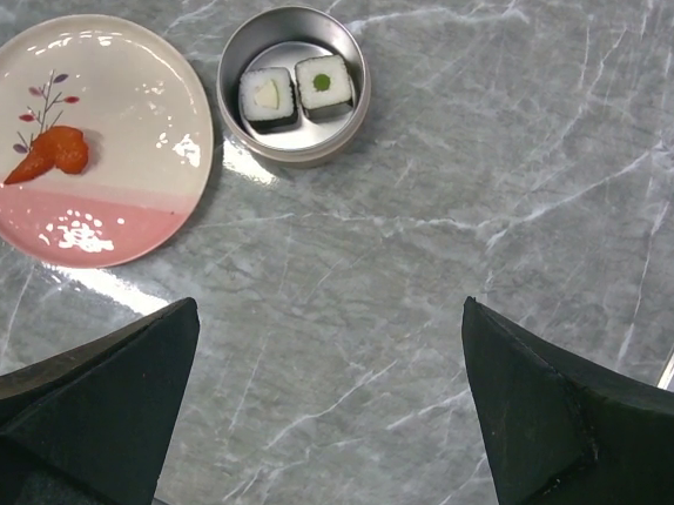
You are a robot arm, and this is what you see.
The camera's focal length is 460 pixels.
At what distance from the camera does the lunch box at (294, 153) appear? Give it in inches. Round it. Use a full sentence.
Seen from the camera, the lunch box at (294, 153) lies at a depth of 14 inches.
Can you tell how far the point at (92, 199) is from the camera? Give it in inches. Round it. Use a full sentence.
The point at (92, 199) is at a depth of 15 inches.
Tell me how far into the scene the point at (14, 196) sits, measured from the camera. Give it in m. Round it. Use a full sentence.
From the viewpoint of this photo, the point at (14, 196) is 0.38 meters away.
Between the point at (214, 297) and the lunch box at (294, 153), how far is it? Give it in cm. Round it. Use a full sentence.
The actual distance between the lunch box at (294, 153) and the point at (214, 297) is close to 14 centimeters.
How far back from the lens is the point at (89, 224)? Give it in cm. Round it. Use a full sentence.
The distance from the camera to the point at (89, 224) is 38 centimeters.
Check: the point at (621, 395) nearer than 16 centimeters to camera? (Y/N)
Y
